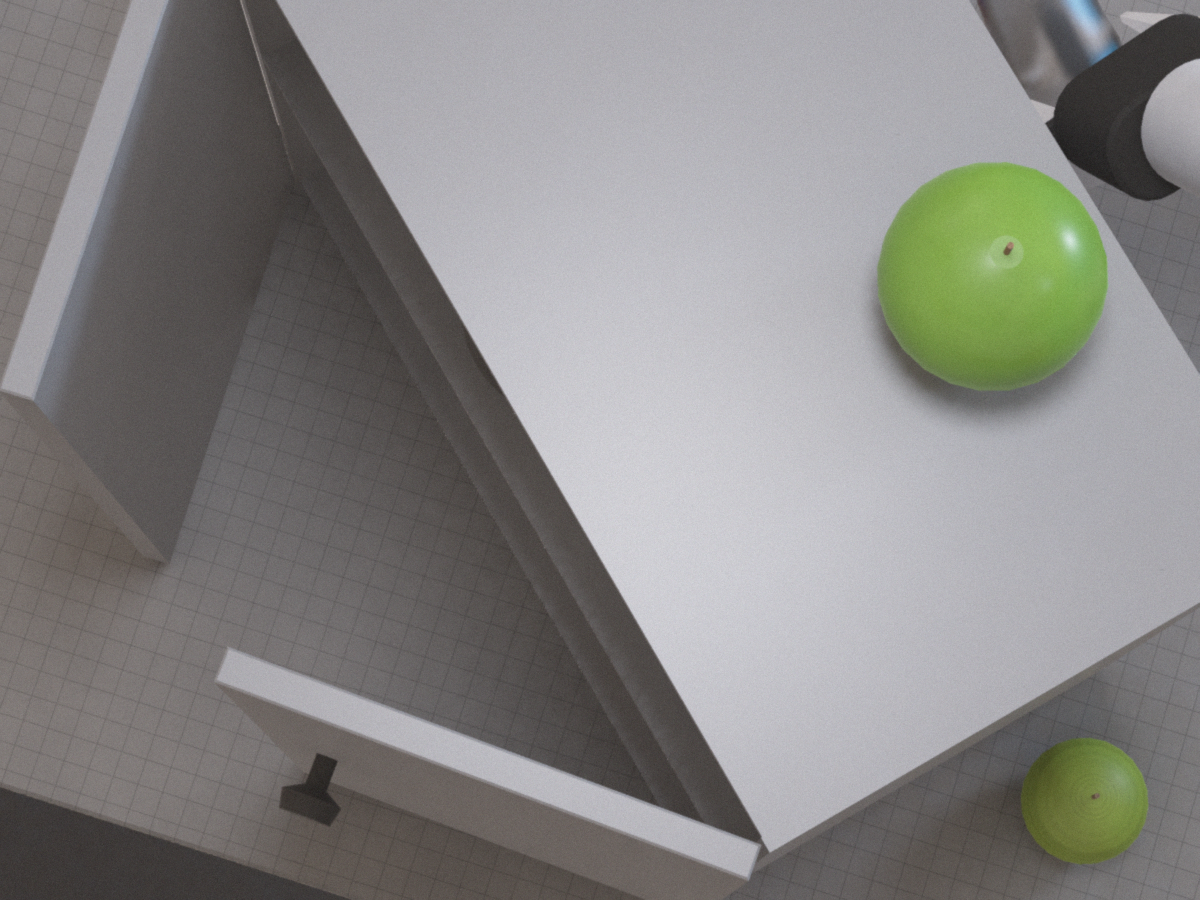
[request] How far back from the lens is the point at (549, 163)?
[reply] 1.25 meters
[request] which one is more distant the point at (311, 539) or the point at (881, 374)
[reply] The point at (311, 539)
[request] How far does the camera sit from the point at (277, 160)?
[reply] 1.63 meters
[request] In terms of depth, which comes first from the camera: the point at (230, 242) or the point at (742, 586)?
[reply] The point at (742, 586)
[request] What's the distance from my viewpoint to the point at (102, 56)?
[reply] 1.72 meters
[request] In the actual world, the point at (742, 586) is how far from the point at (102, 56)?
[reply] 0.64 meters
